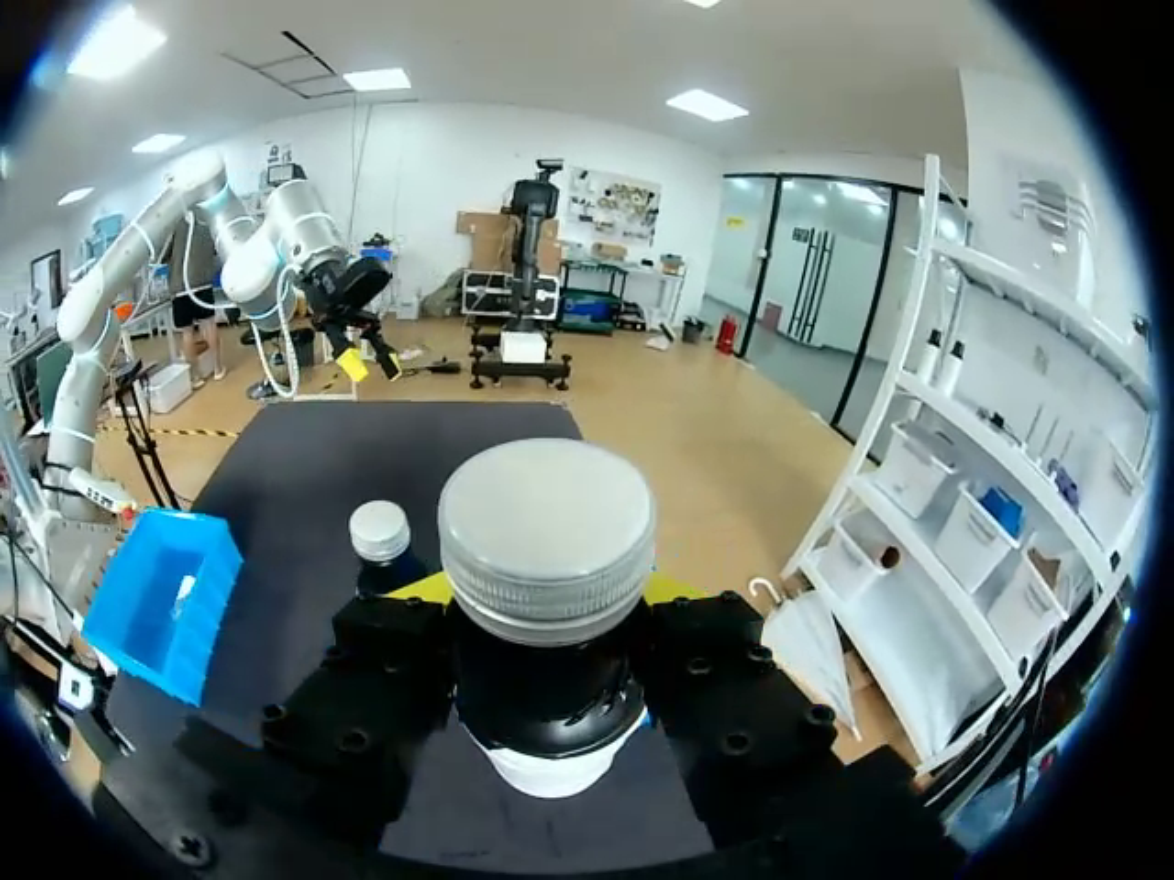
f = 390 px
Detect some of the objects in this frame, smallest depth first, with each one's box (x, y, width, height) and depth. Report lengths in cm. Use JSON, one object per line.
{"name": "white plastic bin", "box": [818, 522, 68, 79], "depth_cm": 107.8}
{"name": "black trash can", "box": [290, 328, 26, 40], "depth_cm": 236.0}
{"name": "cardboard box", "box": [457, 213, 104, 62], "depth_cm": 360.0}
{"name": "red fire extinguisher", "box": [715, 314, 22, 42], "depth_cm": 417.0}
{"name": "cardboard box", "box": [593, 242, 34, 18], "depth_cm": 423.6}
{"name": "black trash can", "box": [682, 317, 24, 28], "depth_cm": 423.6}

